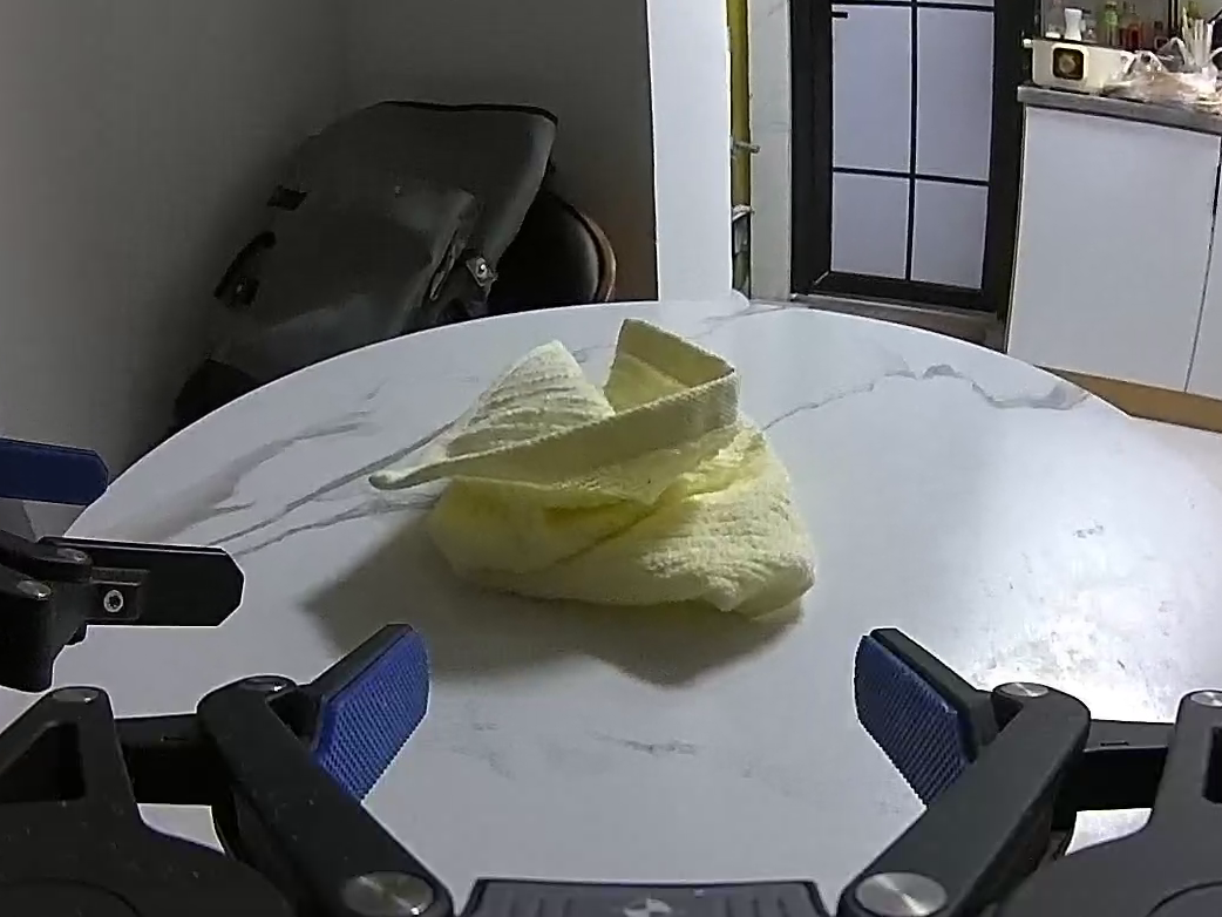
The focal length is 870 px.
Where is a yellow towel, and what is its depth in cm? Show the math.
Location: (642, 490)
Endpoints: (516, 591), (740, 415)
Span in the image = √((740 - 516)² + (591 - 415)²) = 285 px
Real span ≈ 10.5 cm
Depth = focal length × real span / span in the image = 870 × 10.5 / 285 = 32.1 cm
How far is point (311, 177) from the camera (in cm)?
94.0
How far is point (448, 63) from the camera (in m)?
1.017
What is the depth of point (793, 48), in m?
2.454
